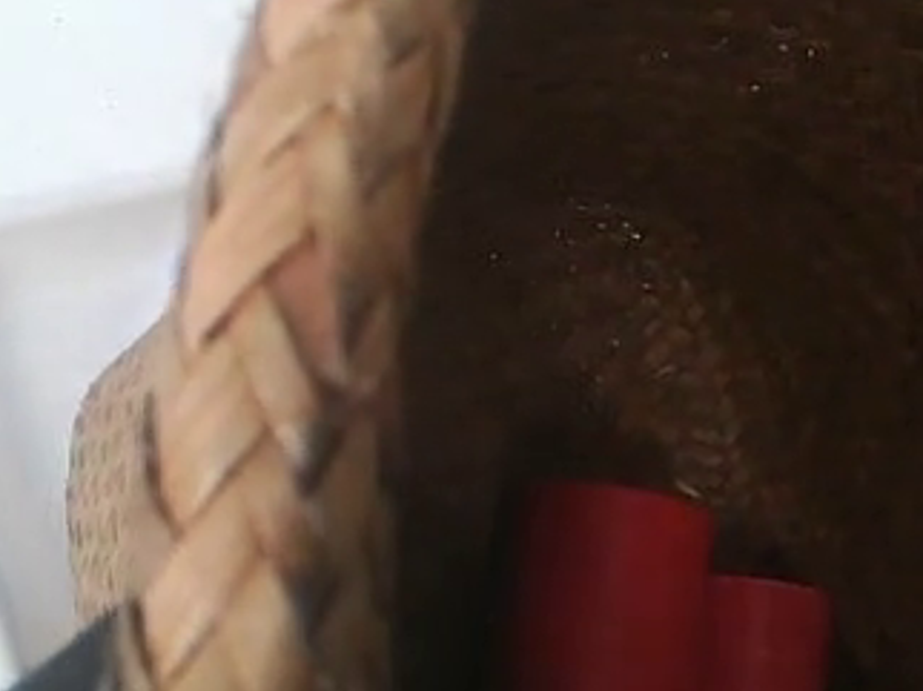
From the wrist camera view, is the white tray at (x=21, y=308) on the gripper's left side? yes
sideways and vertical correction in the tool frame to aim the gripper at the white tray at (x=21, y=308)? left: 14.4 cm / down: 6.5 cm
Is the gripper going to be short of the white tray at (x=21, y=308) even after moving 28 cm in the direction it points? no
